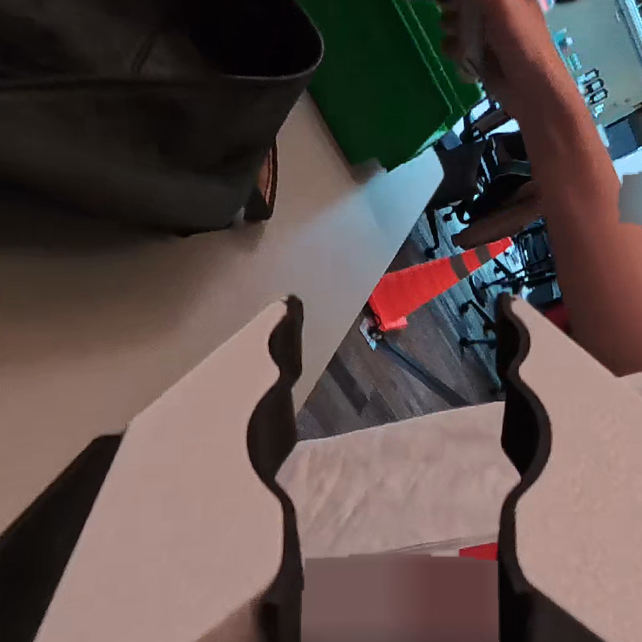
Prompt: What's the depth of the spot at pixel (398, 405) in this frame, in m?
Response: Maybe 2.816 metres.

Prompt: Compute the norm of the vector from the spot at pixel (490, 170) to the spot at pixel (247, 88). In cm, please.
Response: The distance is about 356.9 centimetres.

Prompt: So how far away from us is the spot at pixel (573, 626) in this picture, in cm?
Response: The camera is 6.2 centimetres from the spot at pixel (573, 626).

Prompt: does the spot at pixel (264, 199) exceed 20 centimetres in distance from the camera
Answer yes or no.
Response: Yes.

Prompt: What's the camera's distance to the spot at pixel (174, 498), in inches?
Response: It's roughly 3.3 inches from the lens.

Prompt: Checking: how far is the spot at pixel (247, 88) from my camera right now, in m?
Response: Looks like 0.289 metres.

